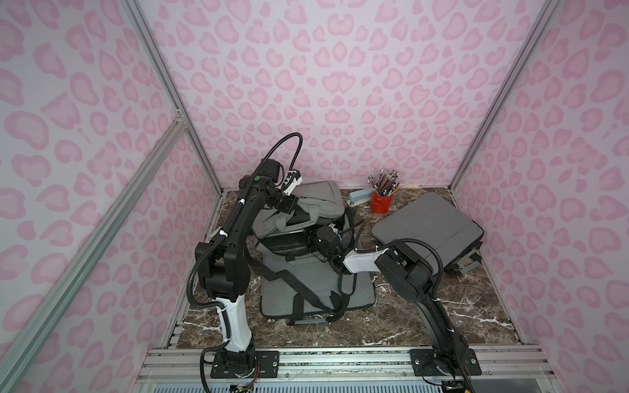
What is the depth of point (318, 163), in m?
1.166
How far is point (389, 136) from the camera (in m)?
1.057
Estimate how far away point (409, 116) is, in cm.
99.1
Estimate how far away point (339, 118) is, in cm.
99.5
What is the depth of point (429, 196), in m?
1.195
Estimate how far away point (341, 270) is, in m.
0.782
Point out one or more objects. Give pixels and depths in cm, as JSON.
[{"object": "bundle of coloured pencils", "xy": [388, 183], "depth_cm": 104.5}, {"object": "red pencil cup", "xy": [379, 204], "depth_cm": 107.4}]
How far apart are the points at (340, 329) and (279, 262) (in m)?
0.326
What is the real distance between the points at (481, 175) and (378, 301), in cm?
71.4
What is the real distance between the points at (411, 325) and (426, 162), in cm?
72.4
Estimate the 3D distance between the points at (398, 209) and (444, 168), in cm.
32.0
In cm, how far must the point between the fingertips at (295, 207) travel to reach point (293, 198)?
11.0
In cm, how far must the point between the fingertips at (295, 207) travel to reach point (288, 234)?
13.4
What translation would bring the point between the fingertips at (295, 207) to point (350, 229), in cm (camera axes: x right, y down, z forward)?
20.5, 8.2, 3.5
